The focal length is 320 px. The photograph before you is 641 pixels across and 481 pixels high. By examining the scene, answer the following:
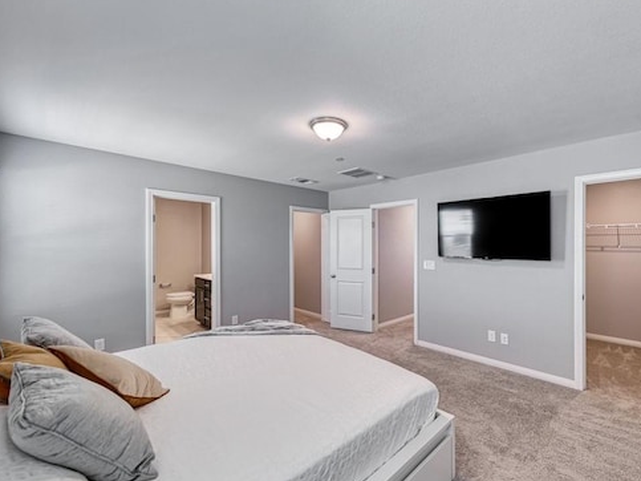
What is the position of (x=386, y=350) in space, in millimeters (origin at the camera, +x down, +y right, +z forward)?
(1473, 913, 4232)

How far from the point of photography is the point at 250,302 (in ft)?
15.6

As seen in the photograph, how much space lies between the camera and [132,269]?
3805 millimetres

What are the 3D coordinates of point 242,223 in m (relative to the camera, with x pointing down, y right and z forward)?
(-0.22, -1.06, 4.72)

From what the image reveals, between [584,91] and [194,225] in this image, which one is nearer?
[584,91]

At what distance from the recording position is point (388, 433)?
1.48 meters

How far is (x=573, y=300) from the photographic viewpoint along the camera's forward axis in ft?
9.45

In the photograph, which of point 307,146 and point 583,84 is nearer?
point 583,84

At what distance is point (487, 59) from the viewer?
1682mm

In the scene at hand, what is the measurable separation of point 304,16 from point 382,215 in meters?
4.27

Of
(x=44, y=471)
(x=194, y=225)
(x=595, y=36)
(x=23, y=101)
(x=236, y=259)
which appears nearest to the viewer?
(x=44, y=471)

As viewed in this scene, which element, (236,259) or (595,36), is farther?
(236,259)

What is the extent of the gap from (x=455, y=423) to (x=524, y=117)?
2.44 metres

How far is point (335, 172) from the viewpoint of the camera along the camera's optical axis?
4301 millimetres

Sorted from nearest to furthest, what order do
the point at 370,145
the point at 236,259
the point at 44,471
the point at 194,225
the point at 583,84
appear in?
the point at 44,471
the point at 583,84
the point at 370,145
the point at 236,259
the point at 194,225

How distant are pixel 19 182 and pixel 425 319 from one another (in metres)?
4.53

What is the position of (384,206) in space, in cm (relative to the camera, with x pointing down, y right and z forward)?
(-51, 100, 488)

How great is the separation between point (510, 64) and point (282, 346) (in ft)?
7.63

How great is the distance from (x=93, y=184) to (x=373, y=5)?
3391 millimetres

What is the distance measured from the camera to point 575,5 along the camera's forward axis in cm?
128

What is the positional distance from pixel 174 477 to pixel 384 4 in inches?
76.4

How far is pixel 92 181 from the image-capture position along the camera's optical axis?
142 inches

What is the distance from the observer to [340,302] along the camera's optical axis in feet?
17.8
